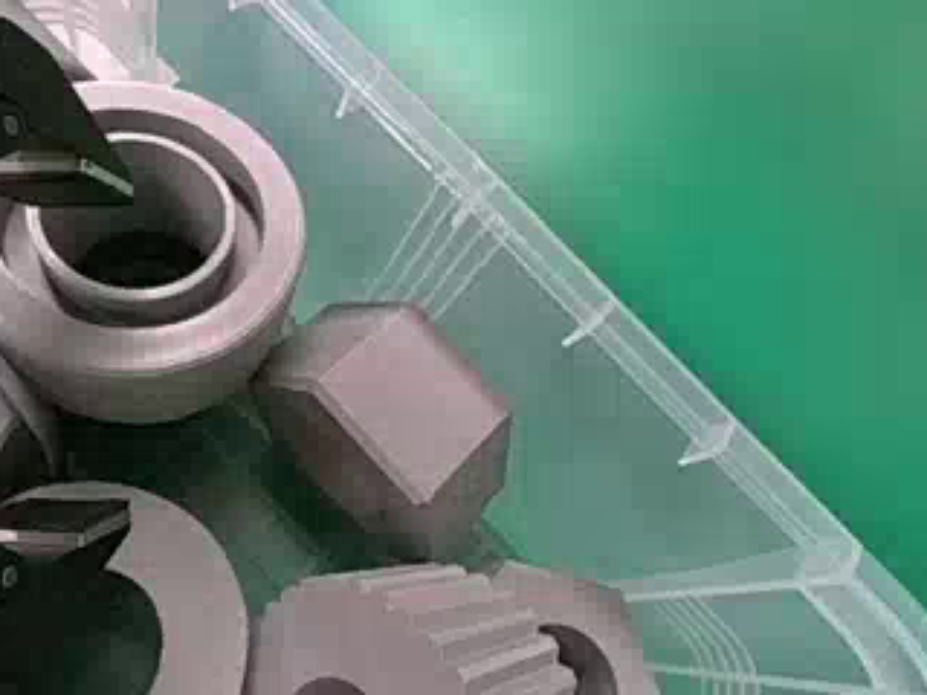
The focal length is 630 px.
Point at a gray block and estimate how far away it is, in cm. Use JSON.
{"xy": [389, 415], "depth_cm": 19.4}
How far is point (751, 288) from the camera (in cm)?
41.4
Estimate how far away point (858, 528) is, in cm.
36.3
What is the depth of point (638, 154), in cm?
42.7
